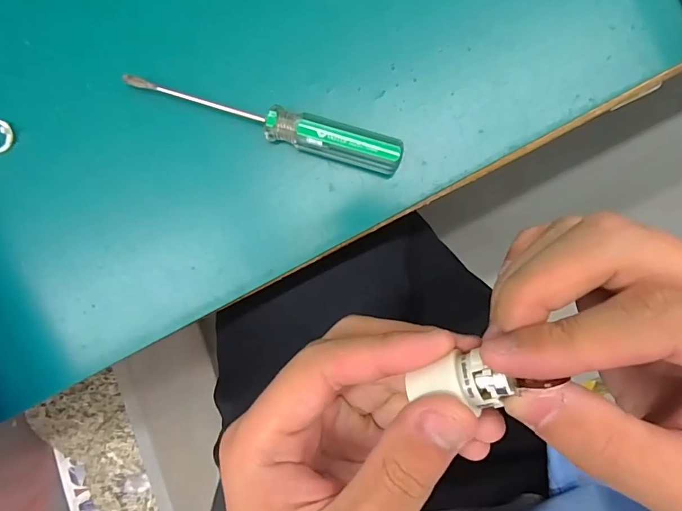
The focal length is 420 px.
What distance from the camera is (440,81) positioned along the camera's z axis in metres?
0.18

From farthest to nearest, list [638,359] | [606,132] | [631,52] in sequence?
[606,132] → [631,52] → [638,359]

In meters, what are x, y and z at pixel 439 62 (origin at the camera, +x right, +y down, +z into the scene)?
(0.042, -0.082, 0.176)

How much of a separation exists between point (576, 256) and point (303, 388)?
93 mm

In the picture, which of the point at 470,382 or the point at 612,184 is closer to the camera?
the point at 470,382

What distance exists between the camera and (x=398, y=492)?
0.12 m

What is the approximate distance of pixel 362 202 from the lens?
182 millimetres

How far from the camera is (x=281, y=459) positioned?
13.8 centimetres

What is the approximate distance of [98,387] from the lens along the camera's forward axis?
0.82 m

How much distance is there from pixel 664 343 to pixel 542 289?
0.102 ft

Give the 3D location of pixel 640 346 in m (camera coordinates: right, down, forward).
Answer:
(0.076, 0.023, 0.106)

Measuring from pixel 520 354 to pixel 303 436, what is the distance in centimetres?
7.6

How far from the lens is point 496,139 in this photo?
0.18 meters

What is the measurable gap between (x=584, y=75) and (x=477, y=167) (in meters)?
0.06

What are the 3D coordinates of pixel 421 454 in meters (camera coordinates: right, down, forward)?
(0.024, 0.059, 0.123)

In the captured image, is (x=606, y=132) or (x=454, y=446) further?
(x=606, y=132)

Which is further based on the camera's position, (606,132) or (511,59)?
(606,132)

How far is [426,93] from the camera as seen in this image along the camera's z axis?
0.18m

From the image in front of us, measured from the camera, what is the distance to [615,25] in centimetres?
17.5

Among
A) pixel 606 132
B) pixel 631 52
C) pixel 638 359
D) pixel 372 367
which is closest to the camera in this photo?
pixel 638 359

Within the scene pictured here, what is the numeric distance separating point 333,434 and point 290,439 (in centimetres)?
2.9

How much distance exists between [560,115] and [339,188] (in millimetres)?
99

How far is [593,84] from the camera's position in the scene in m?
0.18
